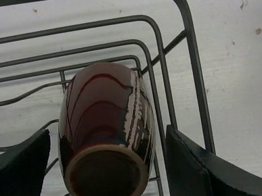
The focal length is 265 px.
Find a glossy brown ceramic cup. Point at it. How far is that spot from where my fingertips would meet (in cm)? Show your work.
Where the fingertips would meet: pixel (107, 149), depth ≈ 14.8 cm
Glossy brown ceramic cup: pixel (103, 164), depth ≈ 12.6 cm
Forward = object depth - fingertip depth = 12.6 - 14.8 = -2.2 cm
Right of the fingertips ≈ -0.1 cm
Down from the fingertips ≈ 0.4 cm
Distance = √(forward² + right² + down²) = √((-2.2)² + (-0.1)² + 0.4²) = 2.2 cm
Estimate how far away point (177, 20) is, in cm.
23.4
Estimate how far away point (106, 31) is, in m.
0.236
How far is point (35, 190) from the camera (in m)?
0.120
